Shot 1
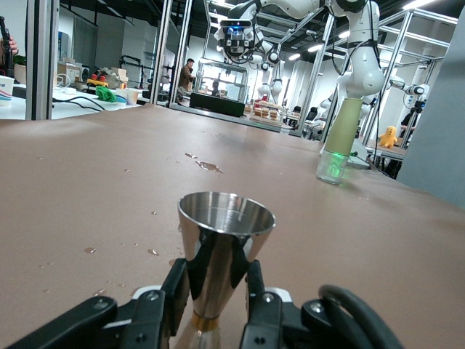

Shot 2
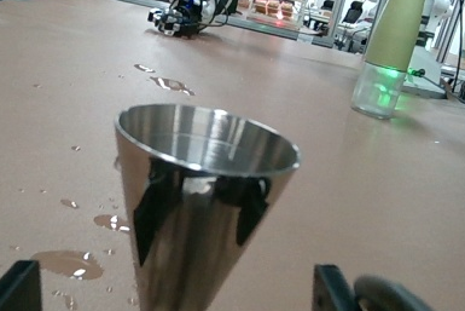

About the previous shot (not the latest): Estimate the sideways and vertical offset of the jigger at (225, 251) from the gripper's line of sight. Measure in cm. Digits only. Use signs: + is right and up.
0.6, 3.4

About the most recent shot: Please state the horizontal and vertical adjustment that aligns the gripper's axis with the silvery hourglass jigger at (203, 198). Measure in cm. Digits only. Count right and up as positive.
1.0, 4.9

